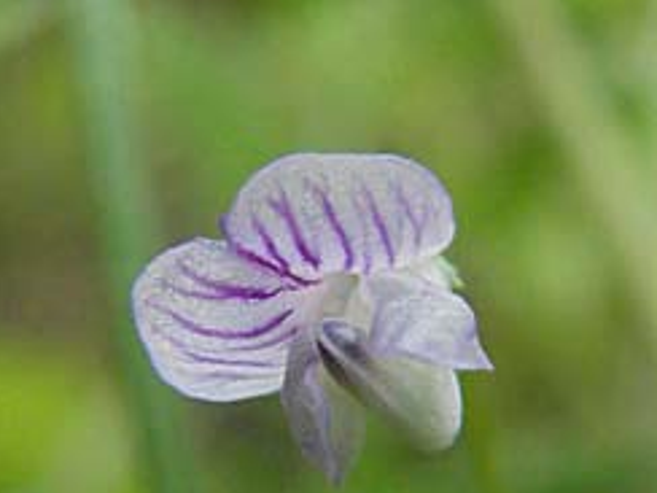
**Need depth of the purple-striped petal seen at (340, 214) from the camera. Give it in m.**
0.107 m

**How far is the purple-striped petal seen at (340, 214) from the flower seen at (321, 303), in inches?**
0.3 in

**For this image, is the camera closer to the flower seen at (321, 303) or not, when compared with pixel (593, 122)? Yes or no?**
yes

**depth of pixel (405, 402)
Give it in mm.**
111 mm

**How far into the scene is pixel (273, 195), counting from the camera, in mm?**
106 mm

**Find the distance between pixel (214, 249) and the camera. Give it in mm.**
109 mm

